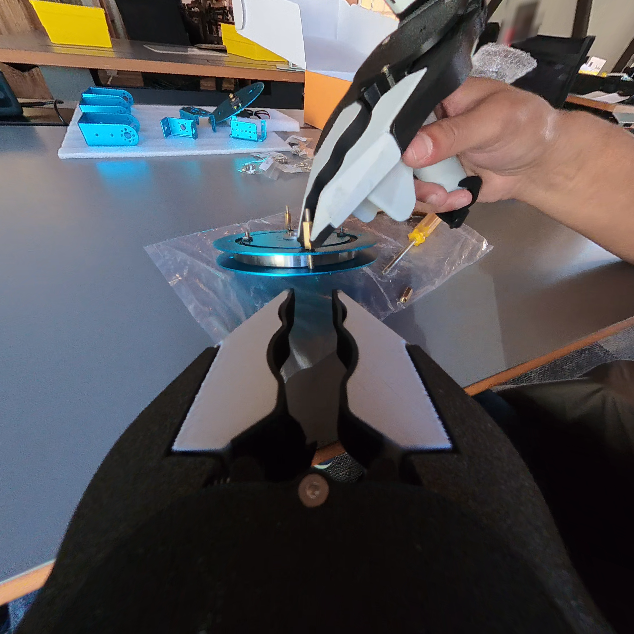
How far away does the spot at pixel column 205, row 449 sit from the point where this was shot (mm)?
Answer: 63 mm.
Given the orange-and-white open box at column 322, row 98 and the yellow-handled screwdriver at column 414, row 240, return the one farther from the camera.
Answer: The orange-and-white open box.
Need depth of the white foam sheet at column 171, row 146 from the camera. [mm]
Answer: 392 mm.
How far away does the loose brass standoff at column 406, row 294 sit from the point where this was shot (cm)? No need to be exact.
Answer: 22 cm.
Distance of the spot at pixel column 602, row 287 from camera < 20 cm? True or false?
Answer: False.
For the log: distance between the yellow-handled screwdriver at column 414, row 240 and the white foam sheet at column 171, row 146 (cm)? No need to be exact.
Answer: 38 cm.
